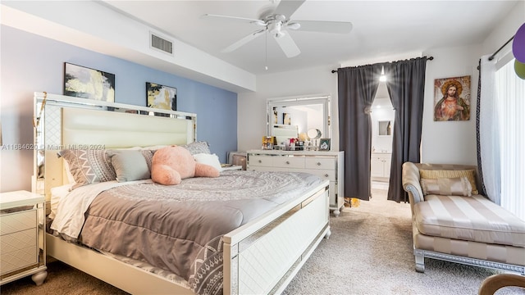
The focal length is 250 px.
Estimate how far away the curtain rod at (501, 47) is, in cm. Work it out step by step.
Edge pixels: (488, 60), (513, 37)
Real span ≈ 35.1 cm
Apparent span = √((513 − 488)² + (60 − 37)²) = 34 px
Depth = focal length × real span ÷ apparent span = 250 × 35.1 ÷ 34 = 258.1 cm
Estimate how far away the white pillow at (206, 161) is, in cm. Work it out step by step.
Edge pixels: (193, 155), (222, 167)
Real span ≈ 37.8 cm
Apparent span = √((222 − 193)² + (167 − 155)²) = 31 px
Depth = focal length × real span ÷ apparent span = 250 × 37.8 ÷ 31 = 304.8 cm
